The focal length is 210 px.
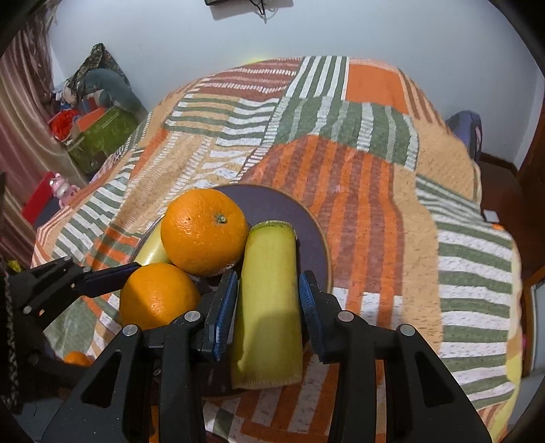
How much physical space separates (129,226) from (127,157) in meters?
0.229

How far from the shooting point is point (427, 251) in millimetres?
133

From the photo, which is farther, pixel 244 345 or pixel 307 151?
pixel 307 151

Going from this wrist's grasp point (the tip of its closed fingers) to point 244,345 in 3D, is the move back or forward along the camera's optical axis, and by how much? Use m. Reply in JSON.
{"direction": "back", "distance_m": 0.040}

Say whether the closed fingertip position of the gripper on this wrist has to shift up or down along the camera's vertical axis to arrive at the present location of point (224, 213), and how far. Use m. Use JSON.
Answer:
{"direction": "up", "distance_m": 0.045}

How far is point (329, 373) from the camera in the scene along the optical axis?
0.333 feet

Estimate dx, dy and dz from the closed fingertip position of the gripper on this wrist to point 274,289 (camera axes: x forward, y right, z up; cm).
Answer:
(-2.1, 0.3, 0.3)

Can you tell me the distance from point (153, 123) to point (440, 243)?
52.6 centimetres

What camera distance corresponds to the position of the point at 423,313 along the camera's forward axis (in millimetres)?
107

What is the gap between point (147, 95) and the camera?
3.541ft

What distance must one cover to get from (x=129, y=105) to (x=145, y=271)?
59.65 inches

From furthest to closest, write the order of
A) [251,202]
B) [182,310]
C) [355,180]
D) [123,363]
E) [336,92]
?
[336,92], [355,180], [251,202], [182,310], [123,363]

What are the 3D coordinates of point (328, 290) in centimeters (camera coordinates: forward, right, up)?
(12.5, 3.9, -4.1)

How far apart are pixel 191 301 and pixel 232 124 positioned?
0.936ft

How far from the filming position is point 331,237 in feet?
0.544

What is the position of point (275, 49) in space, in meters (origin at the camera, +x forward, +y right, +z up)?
(0.798, 0.044, 0.899)

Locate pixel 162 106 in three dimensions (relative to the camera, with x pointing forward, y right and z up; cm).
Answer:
(36.9, -22.7, 26.3)

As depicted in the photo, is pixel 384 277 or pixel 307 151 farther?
pixel 307 151

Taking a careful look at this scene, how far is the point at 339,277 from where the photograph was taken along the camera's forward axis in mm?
143

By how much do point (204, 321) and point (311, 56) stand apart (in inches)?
21.24

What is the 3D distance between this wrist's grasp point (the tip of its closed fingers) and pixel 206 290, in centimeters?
6.2

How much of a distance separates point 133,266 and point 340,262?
15.8 cm

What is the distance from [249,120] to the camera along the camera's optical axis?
0.307 meters

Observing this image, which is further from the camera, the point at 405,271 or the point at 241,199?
the point at 241,199

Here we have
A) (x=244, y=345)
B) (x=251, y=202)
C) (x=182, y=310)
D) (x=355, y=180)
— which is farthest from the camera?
(x=355, y=180)

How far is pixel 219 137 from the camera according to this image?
12.04 inches

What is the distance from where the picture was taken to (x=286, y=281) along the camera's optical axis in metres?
0.114
